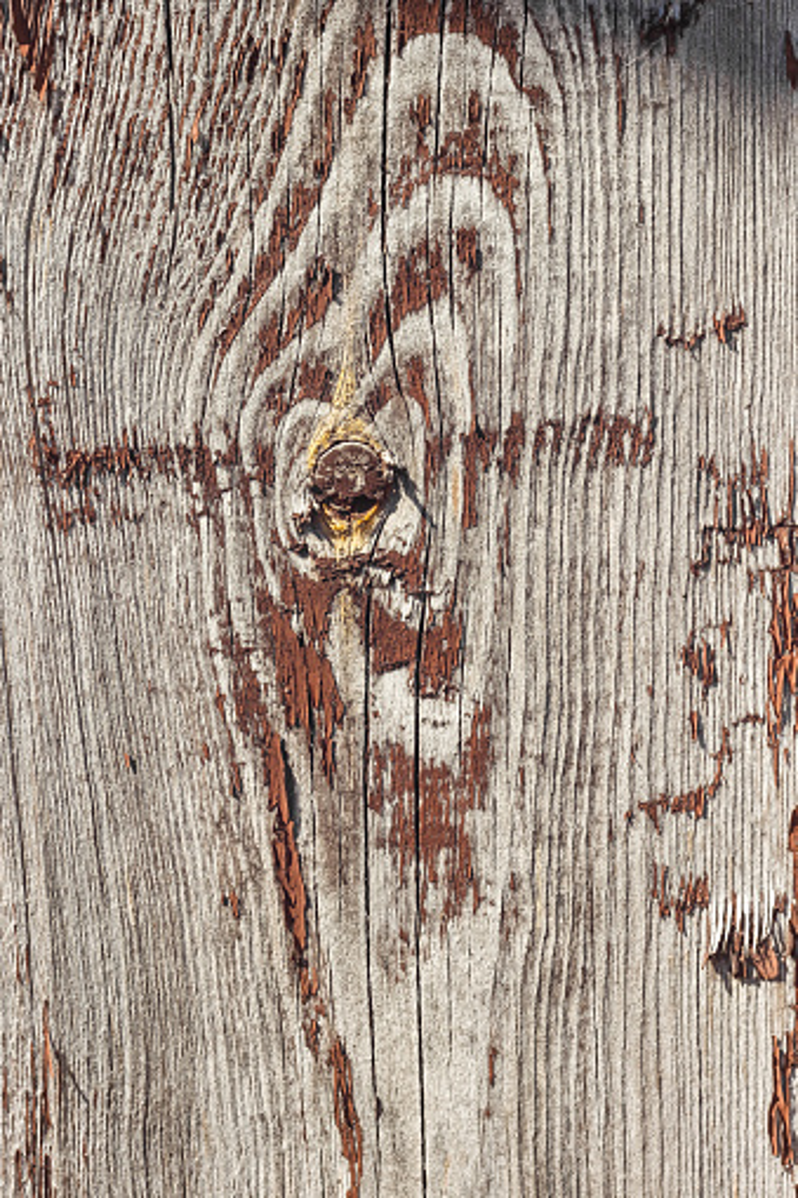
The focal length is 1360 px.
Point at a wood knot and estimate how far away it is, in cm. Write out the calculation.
Pixel: (351, 481)
Opposite edges: (333, 523), (366, 446)
Span in the image = √((366 − 333)² + (523 − 446)²) = 84 px
Actual span ≈ 1.8 cm
Depth = focal length × actual span ÷ span in the image = 1360 × 1.8 ÷ 84 = 29.1 cm
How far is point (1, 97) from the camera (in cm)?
28.7
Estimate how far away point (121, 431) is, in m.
0.293
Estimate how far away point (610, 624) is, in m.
0.297
